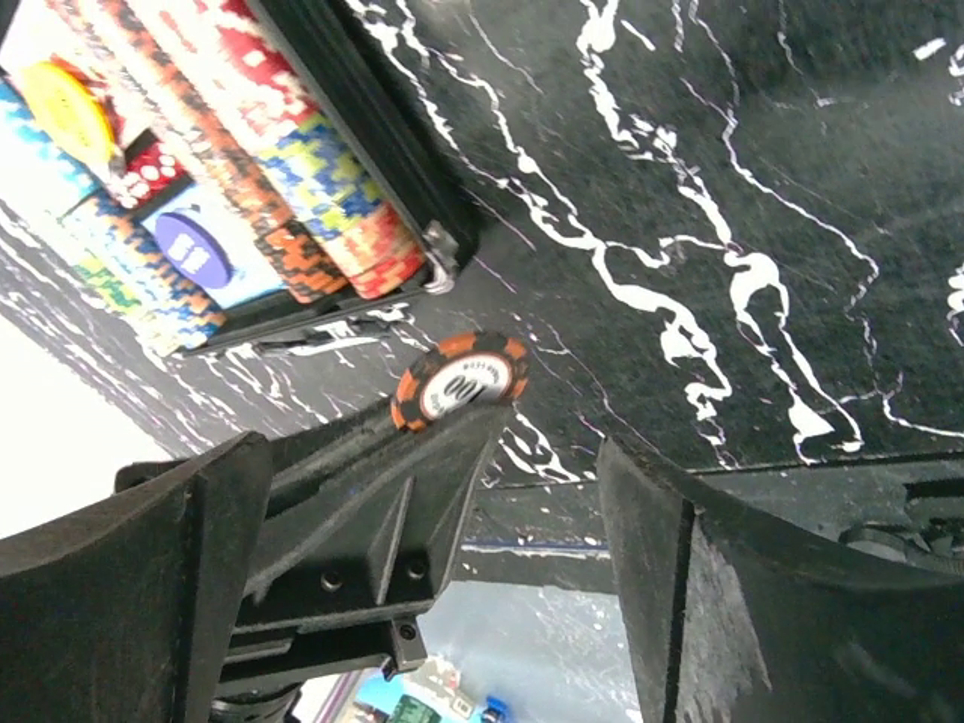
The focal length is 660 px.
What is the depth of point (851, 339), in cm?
23.1
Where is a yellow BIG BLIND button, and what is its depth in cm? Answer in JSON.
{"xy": [67, 109], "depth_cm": 29.8}
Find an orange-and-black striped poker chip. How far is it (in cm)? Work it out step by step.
Position in the image: (475, 369)
Opposite edges: (394, 398), (528, 352)
Apparent size = √((528 - 394)² + (398 - 352)²) = 142 px
True size ≈ 3.9 cm
Distance = focal length · true size / apparent size = 660 · 3.9 / 142 = 18.1 cm
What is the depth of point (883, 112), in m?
0.176
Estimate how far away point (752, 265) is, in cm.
23.0
